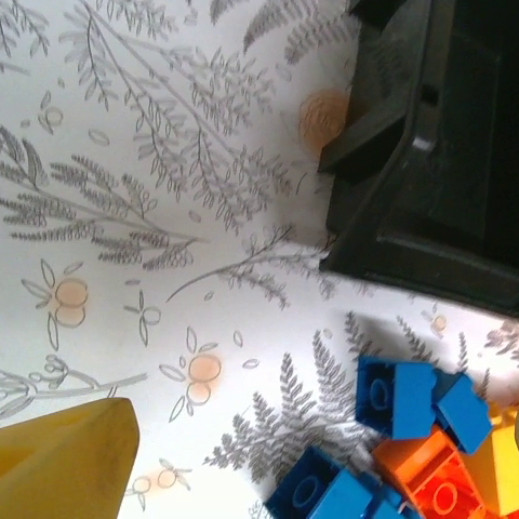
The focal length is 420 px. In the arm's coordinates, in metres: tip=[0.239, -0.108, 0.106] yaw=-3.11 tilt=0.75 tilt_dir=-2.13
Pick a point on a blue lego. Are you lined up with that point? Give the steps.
Blue lego: at (395, 389)
Going straight down, the gripper lands at: (223, 372)
Offset right in the picture ≈ 0.064 m
Offset up in the picture ≈ -0.008 m
Picture right, in the arm's axes = (cos(yaw), sin(yaw)) = (cos(-3.11), sin(-3.11)) = (-1.000, -0.032)
Picture up, in the arm's axes = (-sin(yaw), cos(yaw)) = (0.032, -1.000)
Move = offset right × picture right + offset up × picture up = 0.064 × (-1.000, -0.032) + (-0.008) × (0.032, -1.000) = (-0.064, 0.006) m
New position = tip + move = (0.239, -0.108) + (-0.064, 0.006) = (0.175, -0.102) m
Length of the move = √((-0.064)² + 0.006²) = 0.064 m
Lined up (within 0.02 m)? 0.064 ≥ 0.02, so no
